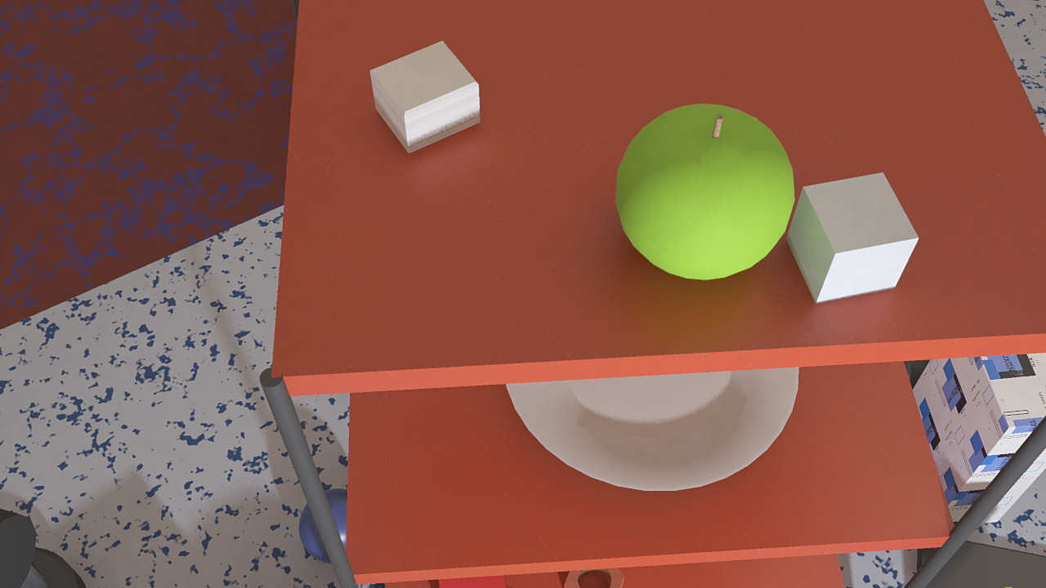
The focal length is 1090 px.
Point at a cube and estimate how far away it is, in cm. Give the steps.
Position in the image: (851, 238)
Edge pixels: (790, 249), (911, 225)
Span in the image = sqrt((911 - 790)**2 + (249 - 225)**2) = 123 px
Physical span ~ 5.0 cm
Distance = focal length * physical span / span in the image = 1090 * 5.0 / 123 = 44.3 cm
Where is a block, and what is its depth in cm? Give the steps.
Position in the image: (426, 96)
Edge pixels: (381, 115), (471, 75)
Span in the image = sqrt((471 - 381)**2 + (115 - 75)**2) = 98 px
Physical span ~ 4.5 cm
Distance = focal length * physical span / span in the image = 1090 * 4.5 / 98 = 50.1 cm
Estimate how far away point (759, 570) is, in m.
0.827
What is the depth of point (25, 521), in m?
0.716
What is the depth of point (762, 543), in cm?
61.3
